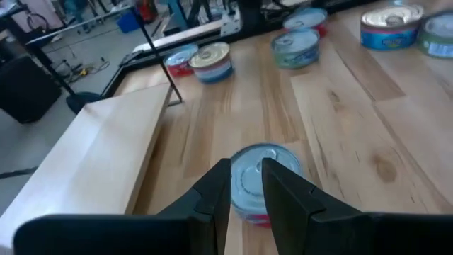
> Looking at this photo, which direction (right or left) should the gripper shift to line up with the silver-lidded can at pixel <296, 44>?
right
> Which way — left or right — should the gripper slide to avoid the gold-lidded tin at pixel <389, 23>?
left
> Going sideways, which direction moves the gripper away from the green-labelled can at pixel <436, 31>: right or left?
left
